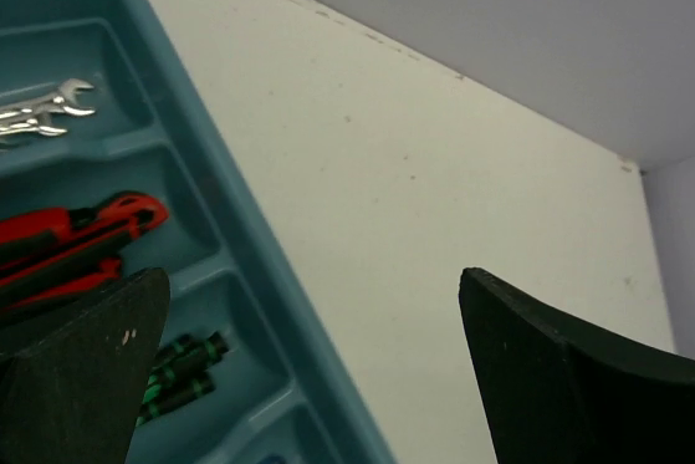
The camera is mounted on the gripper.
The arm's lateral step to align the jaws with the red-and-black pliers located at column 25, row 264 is 202 millimeters to the left.
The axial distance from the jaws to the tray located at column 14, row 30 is 264 millimeters.
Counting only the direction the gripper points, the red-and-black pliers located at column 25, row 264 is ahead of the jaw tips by 104 millimeters.
